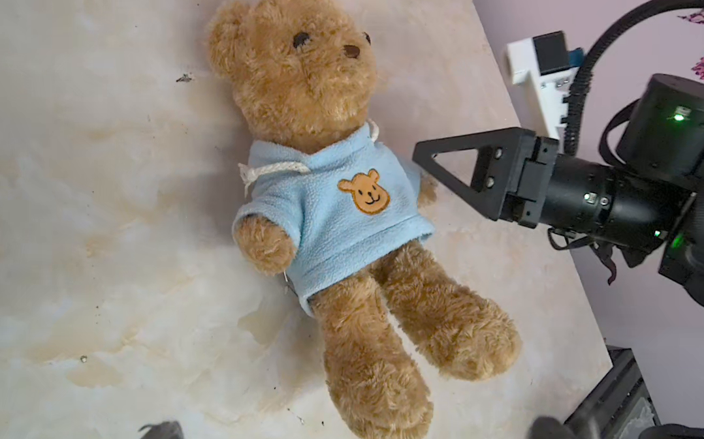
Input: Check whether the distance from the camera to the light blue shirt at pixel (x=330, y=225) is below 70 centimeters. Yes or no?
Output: Yes
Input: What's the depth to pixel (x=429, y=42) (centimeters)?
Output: 62.1 centimeters
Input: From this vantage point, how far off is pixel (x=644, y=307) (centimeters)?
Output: 70.8 centimeters
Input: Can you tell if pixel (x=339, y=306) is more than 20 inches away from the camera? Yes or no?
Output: No
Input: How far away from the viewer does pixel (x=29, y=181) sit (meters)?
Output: 0.263 meters
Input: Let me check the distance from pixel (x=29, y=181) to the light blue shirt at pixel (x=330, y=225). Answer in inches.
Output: 7.3 inches
